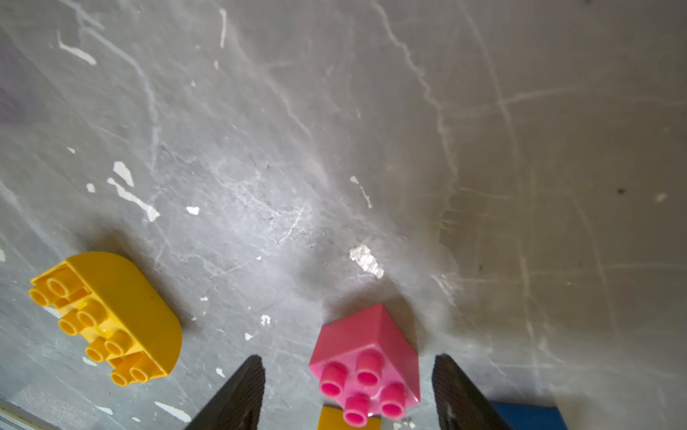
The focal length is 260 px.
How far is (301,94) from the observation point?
0.280 feet

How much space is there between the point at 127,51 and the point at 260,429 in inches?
7.69

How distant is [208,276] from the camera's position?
123mm

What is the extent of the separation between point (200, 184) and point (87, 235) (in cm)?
7.5

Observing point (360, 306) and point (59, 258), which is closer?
point (360, 306)

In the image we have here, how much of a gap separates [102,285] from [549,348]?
0.189m

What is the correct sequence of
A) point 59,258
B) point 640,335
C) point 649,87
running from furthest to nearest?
point 59,258 > point 640,335 > point 649,87

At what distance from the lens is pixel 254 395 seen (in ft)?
0.284

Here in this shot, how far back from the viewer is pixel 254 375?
88 mm

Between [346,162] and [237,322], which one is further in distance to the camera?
[237,322]

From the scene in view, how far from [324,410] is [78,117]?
0.545 feet

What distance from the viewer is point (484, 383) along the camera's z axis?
11.6cm

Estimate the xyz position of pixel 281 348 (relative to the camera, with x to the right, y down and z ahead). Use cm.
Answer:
(-3.1, 6.3, 13.1)

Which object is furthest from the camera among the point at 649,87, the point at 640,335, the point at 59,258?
the point at 59,258

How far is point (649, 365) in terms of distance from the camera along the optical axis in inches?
3.88

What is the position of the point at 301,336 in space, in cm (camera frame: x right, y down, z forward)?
(-2.0, 5.4, 12.5)

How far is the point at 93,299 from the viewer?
113 millimetres

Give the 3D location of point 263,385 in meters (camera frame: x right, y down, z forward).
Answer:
(-0.030, 0.059, 0.097)

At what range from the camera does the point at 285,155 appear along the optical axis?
0.094m

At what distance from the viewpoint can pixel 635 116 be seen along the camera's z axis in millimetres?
72

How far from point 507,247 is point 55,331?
0.850 ft

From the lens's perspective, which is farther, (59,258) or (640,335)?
(59,258)

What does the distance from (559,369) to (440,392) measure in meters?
0.060
